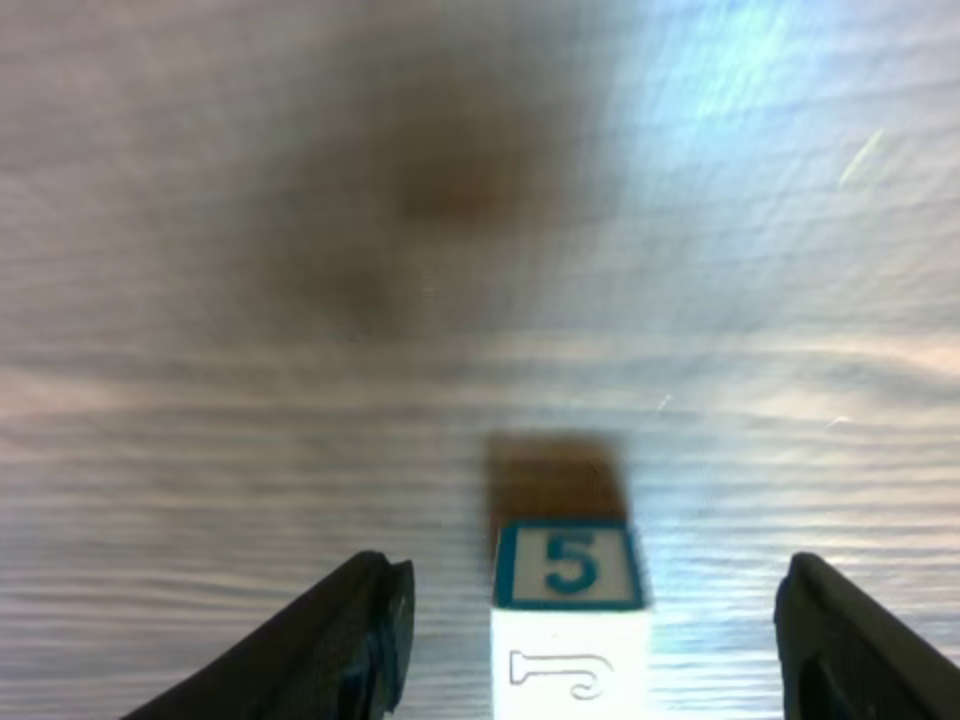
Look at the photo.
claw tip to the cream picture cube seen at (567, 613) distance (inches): 0.9
